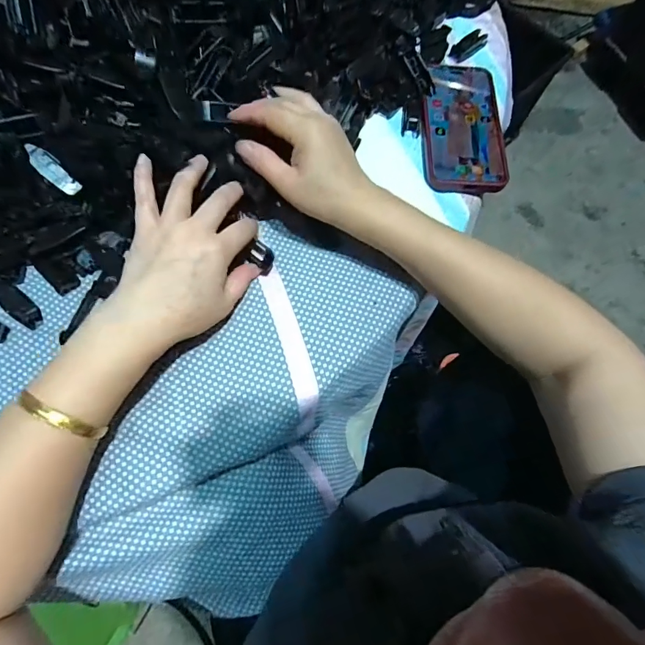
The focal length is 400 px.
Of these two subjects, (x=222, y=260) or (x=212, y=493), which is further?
(x=212, y=493)

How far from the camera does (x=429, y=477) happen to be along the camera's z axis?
1.414 ft

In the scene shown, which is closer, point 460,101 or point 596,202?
point 460,101

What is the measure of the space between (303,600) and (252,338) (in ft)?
0.675

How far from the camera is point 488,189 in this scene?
37.5cm

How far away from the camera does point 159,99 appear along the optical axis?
1.000ft

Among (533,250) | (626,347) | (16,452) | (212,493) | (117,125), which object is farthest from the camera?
(533,250)

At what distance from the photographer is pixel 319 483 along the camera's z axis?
0.385 metres

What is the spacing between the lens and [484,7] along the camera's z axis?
18.63 inches

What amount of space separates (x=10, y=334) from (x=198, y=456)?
17.9 centimetres

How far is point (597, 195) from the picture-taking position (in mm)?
1503

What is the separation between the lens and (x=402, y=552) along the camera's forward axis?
1.041 feet

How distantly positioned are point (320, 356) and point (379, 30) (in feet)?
1.054

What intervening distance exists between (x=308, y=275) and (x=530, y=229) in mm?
1285

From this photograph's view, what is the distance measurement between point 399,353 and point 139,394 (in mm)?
584

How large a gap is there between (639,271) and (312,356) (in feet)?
4.834

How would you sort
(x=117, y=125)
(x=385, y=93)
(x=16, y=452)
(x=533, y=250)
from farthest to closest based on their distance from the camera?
(x=533, y=250), (x=385, y=93), (x=117, y=125), (x=16, y=452)

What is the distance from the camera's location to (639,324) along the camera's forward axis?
114.8 cm

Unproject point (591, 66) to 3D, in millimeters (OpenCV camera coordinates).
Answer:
(1165, -1109, 1727)

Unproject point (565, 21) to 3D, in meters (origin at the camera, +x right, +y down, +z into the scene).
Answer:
(1.094, -1.356, 1.798)

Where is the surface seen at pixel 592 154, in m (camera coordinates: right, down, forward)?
(1.054, -0.656, 1.556)

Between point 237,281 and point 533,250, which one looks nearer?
point 237,281

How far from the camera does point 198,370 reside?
319 millimetres
